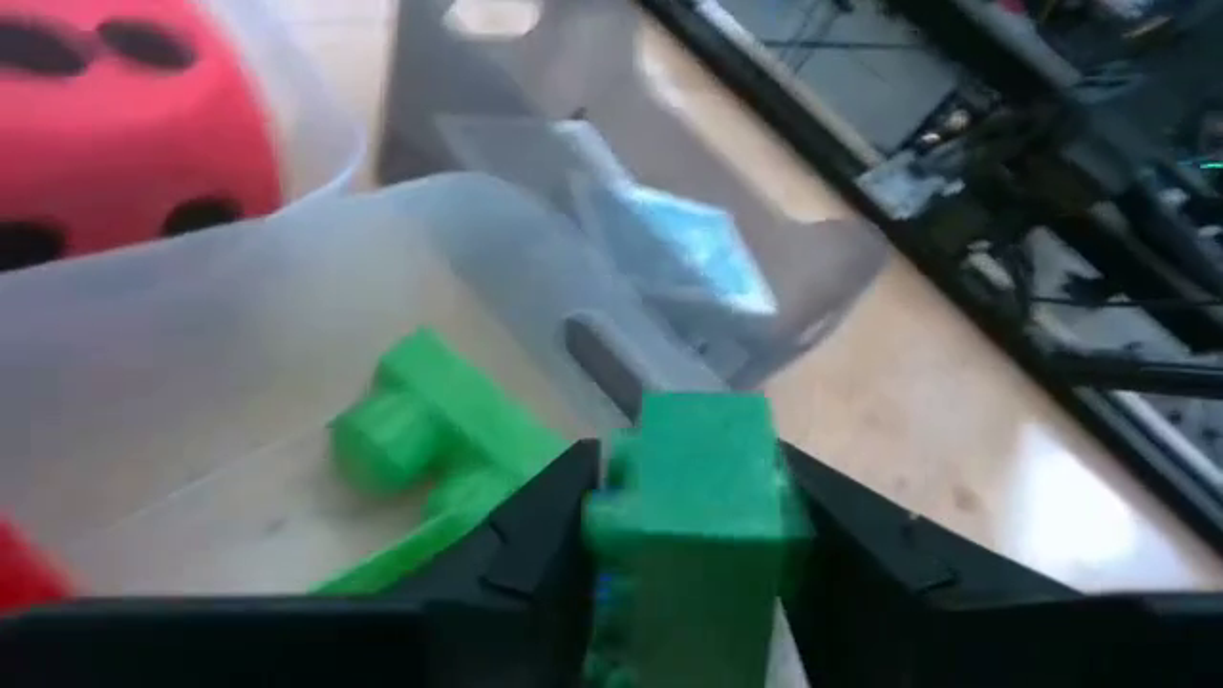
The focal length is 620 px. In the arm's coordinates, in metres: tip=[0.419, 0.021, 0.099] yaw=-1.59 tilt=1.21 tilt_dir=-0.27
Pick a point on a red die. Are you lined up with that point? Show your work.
Red die: pixel (138, 151)
Spot straight below the gripper: (673, 458)
Error right in the image ~ -0.104 m
Error up in the image ~ 0.046 m
Image right, in the arm's axes = (cos(yaw), sin(yaw)) = (cos(-1.59), sin(-1.59)) = (-0.019, -1.000)
Image up, in the arm's axes = (-sin(yaw), cos(yaw)) = (1.000, -0.019)
Move = error right * image right + error up * image up = -0.104 * (-0.019, -1.000) + 0.046 * (1.000, -0.019) = (0.048, 0.103) m
Goal = tip + move = (0.419, 0.021) + (0.048, 0.103) = (0.467, 0.124) m
Length of the move = sqrt(0.048**2 + 0.103**2) = 0.114 m
Lined up (within 0.02 m)? 0.114 >= 0.02, so no
